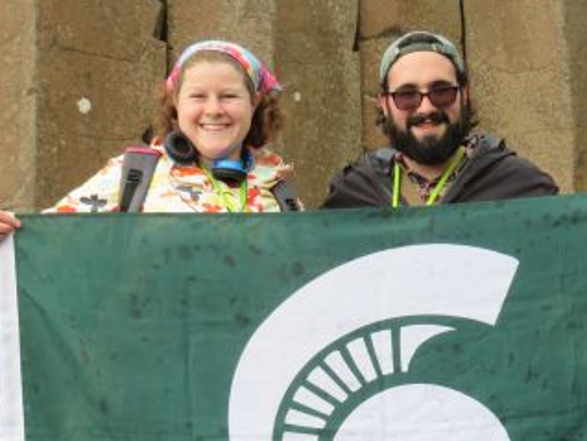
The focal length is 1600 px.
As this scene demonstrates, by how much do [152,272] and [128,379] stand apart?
0.31 meters

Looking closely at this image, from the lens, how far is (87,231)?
178 inches

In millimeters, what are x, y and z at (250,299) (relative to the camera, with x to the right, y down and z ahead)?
(-120, 221, 4463)

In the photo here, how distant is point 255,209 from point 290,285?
362mm

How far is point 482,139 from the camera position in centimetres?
478

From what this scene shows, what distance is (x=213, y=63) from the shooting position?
15.3ft

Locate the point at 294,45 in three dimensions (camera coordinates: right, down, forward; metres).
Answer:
(0.01, -0.77, 7.16)

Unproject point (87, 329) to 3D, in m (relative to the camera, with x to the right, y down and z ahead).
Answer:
(-0.57, 0.30, 4.48)

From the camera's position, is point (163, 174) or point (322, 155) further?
point (322, 155)

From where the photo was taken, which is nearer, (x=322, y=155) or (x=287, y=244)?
(x=287, y=244)

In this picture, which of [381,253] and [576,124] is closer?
[381,253]

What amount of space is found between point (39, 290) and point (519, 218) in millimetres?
1352

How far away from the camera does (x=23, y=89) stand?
6.81m

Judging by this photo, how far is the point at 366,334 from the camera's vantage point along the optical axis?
174 inches

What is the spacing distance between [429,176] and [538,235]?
45 centimetres

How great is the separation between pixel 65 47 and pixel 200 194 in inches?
92.7

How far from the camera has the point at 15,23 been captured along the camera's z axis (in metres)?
6.92

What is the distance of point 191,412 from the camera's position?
441 cm

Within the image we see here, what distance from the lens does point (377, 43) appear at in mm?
7570

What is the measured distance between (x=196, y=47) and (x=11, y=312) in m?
0.96

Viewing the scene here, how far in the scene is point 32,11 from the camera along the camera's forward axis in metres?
6.84
